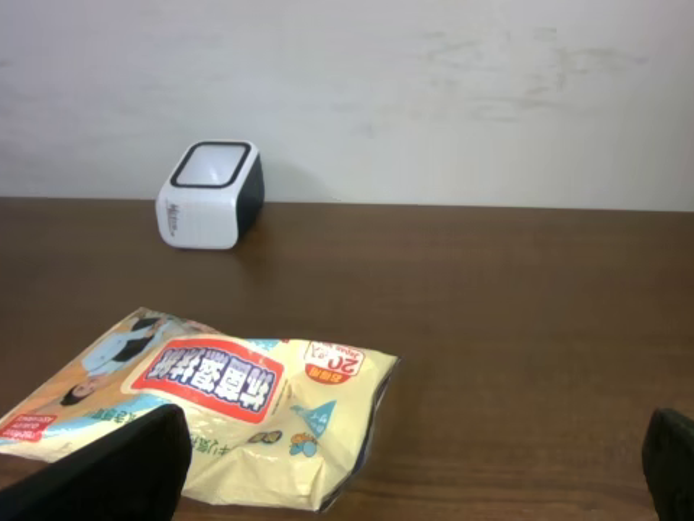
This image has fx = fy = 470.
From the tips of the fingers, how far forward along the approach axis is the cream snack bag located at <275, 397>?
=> 15.4 cm from the fingertips.
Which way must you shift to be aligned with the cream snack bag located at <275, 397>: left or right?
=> The cream snack bag located at <275, 397>? left.
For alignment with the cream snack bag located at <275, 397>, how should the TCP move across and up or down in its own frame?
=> Move 8.6 cm to the left and 12.6 cm down.
